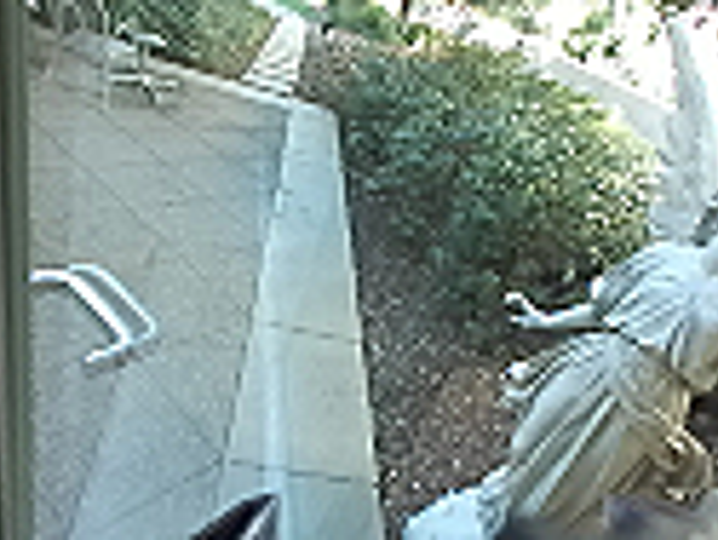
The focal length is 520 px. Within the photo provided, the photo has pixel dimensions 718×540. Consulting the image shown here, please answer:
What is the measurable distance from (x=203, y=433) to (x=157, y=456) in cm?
16.3

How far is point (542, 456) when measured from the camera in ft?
3.86

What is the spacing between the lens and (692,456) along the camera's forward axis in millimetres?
1058

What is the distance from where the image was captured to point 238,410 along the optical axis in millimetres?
1571

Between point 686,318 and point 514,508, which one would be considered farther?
point 514,508

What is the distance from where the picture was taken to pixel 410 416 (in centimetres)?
191.5

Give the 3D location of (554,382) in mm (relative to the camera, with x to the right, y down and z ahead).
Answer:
(454, 261, 1196)

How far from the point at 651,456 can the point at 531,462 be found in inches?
10.13

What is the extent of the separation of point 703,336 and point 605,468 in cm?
35.5

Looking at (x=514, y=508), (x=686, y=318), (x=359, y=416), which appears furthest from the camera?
(x=359, y=416)

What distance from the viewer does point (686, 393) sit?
1019mm

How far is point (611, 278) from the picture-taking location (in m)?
1.15

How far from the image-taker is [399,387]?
196.9cm

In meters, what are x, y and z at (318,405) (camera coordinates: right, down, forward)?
(-0.139, 0.469, 1.804)

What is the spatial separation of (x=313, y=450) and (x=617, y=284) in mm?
1054

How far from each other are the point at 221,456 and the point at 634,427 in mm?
1035

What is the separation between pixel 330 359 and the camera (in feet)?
6.40

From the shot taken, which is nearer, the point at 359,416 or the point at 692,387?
the point at 692,387

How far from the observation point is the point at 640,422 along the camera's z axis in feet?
3.40

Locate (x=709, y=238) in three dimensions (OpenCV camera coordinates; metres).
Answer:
(0.699, -0.063, 1.017)

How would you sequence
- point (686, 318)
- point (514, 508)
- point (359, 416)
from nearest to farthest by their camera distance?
point (686, 318), point (514, 508), point (359, 416)

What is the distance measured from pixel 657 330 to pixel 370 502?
1.05 metres

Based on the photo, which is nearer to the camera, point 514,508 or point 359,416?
point 514,508
